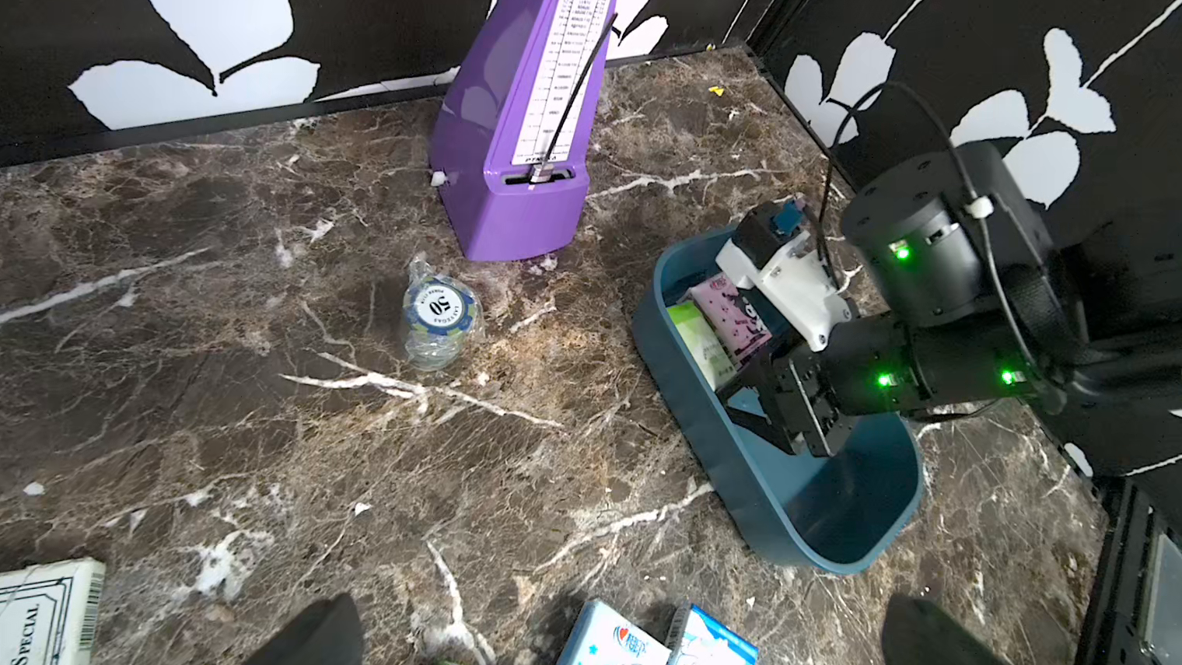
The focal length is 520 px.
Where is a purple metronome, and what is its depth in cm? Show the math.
Location: (512, 131)
Endpoints: (455, 78), (596, 99)
Size in pixels = sqrt((596 - 455)^2 + (99 - 78)^2) = 143 px
Real size ≈ 9.9 cm
Depth = focal length * real size / size in pixels = 520 * 9.9 / 143 = 36.0 cm
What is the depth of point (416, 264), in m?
0.309
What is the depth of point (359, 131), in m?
0.399
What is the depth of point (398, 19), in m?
0.410
